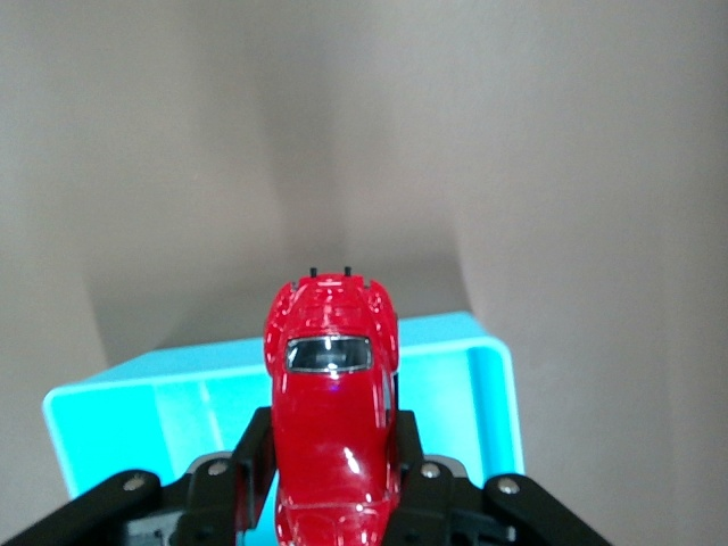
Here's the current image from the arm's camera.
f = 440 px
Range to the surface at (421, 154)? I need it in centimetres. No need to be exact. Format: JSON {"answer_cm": 34}
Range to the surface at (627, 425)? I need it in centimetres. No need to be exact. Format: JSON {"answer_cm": 35}
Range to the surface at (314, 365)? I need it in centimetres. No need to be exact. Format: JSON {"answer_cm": 13}
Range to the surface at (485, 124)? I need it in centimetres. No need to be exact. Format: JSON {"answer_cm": 33}
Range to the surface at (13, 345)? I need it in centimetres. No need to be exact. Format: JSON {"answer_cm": 42}
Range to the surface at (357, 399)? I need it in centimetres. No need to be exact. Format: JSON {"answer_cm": 13}
